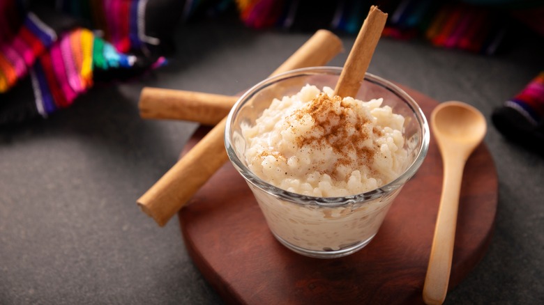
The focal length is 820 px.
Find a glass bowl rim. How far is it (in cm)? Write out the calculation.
Position in the image: (316, 198)
Edge pixels: (225, 141), (427, 144)
Apparent span = √((427 − 225)² + (144 − 141)²) = 202 px
Real span ≈ 9.7 cm
Depth = focal length × real span ÷ apparent span = 820 × 9.7 ÷ 202 = 39.4 cm
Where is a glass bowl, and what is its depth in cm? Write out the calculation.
Position in the image: (315, 212)
Edge pixels: (310, 68), (337, 256)
Apparent span = √((337 − 310)² + (256 − 68)²) = 190 px
Real span ≈ 9.6 cm
Depth = focal length × real span ÷ apparent span = 820 × 9.6 ÷ 190 = 41.4 cm
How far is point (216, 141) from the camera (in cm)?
46.3
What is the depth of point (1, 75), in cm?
55.9
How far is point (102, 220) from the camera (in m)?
0.485
